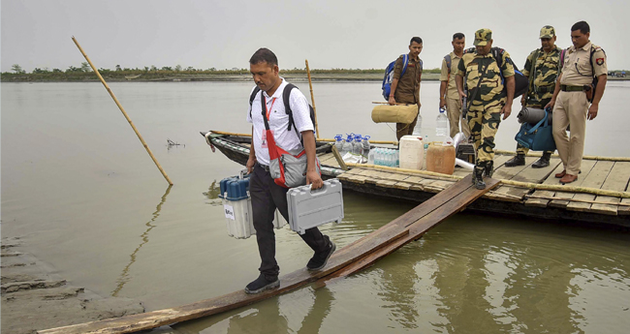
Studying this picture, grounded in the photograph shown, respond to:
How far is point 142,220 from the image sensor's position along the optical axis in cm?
730

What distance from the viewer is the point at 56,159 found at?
1277 cm

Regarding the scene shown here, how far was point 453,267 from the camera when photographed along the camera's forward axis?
4.83 m

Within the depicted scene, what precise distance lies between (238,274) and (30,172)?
8301 mm

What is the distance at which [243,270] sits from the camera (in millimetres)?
5051

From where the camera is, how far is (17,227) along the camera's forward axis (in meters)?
6.98

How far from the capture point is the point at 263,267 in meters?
3.96

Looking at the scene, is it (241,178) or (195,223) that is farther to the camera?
(195,223)

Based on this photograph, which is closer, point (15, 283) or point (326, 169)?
point (15, 283)

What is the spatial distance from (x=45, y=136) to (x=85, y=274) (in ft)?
46.7

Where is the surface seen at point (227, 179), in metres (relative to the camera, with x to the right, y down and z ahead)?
(-0.74, 0.11, 3.97)

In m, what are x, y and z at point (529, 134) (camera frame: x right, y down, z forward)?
(3.00, -0.46, 6.54)

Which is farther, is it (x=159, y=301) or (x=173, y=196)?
(x=173, y=196)

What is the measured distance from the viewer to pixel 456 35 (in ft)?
25.8

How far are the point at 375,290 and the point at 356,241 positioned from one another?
81 centimetres

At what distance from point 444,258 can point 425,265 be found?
0.31 meters

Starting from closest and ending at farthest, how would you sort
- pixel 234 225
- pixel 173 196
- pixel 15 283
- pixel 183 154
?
pixel 234 225 → pixel 15 283 → pixel 173 196 → pixel 183 154

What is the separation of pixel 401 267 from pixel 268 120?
2263 mm

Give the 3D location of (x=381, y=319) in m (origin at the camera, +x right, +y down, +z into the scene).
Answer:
(0.55, 1.26, 3.86)

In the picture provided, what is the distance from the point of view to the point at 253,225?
3953 millimetres

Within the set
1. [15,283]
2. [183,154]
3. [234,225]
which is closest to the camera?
[234,225]

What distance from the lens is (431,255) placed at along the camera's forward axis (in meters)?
5.16

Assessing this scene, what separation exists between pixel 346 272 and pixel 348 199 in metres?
3.05
